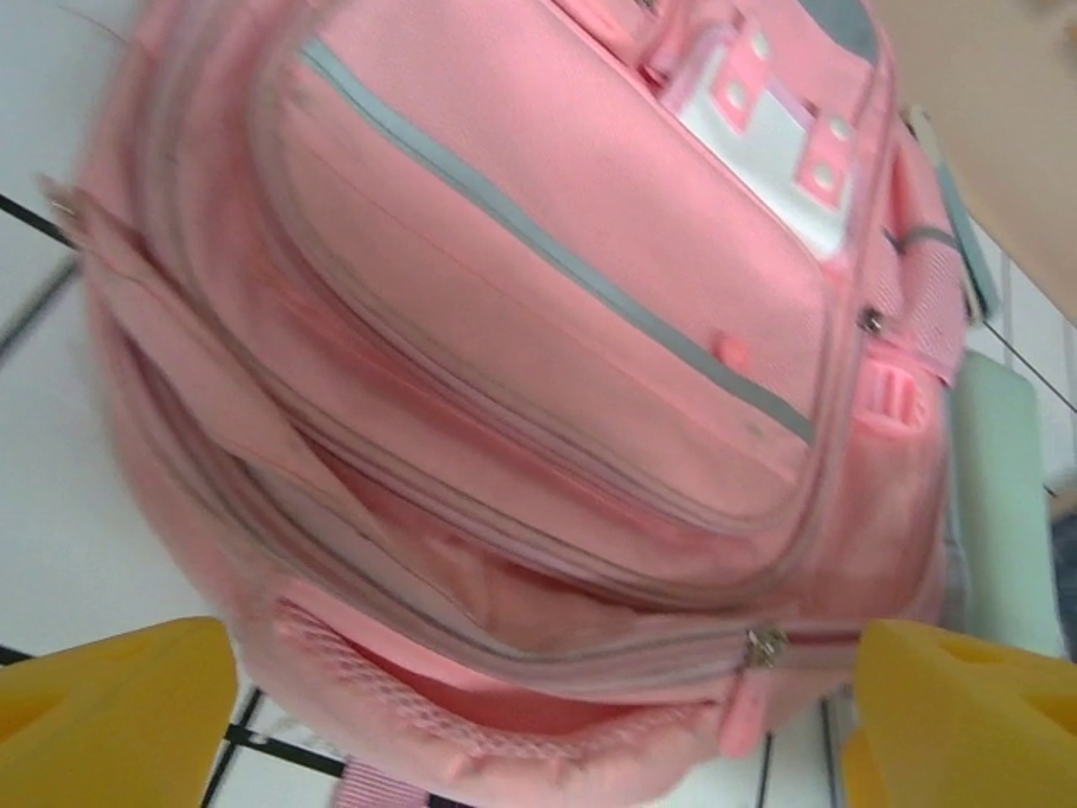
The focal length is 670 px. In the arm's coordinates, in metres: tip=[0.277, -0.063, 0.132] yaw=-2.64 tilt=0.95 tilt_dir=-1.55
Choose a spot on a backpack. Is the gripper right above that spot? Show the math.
Backpack: at (556, 337)
Going straight down, the gripper lands at: (379, 649)
Offset right in the image ≈ 0.046 m
Offset up in the image ≈ 0.086 m
Image right, in the arm's axes = (cos(yaw), sin(yaw)) = (cos(-2.64), sin(-2.64)) = (-0.877, -0.481)
Image up, in the arm's axes = (-sin(yaw), cos(yaw)) = (0.481, -0.877)
Move = offset right · image right + offset up · image up = 0.046 · (-0.877, -0.481) + 0.086 · (0.481, -0.877) = (0.001, -0.098) m
Target = tip + move = (0.277, -0.063) + (0.001, -0.098) = (0.278, -0.161) m
Length of the move = √(0.001² + (-0.098)²) = 0.098 m
Lined up (within 0.02 m)? 0.098 ≥ 0.02, so no
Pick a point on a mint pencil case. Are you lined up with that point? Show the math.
Mint pencil case: at (1010, 490)
Going straight down, the gripper lands at: (379, 649)
Offset right in the image ≈ 0.337 m
Offset up in the image ≈ 0.076 m
Image right, in the arm's axes = (cos(yaw), sin(yaw)) = (cos(-2.64), sin(-2.64)) = (-0.877, -0.481)
Image up, in the arm's axes = (-sin(yaw), cos(yaw)) = (0.481, -0.877)
Move = offset right · image right + offset up · image up = 0.337 · (-0.877, -0.481) + 0.076 · (0.481, -0.877) = (-0.259, -0.229) m
Target = tip + move = (0.277, -0.063) + (-0.259, -0.229) = (0.018, -0.292) m
Length of the move = √((-0.259)² + (-0.229)²) = 0.346 m
Lined up (within 0.02 m)? 0.346 ≥ 0.02, so no
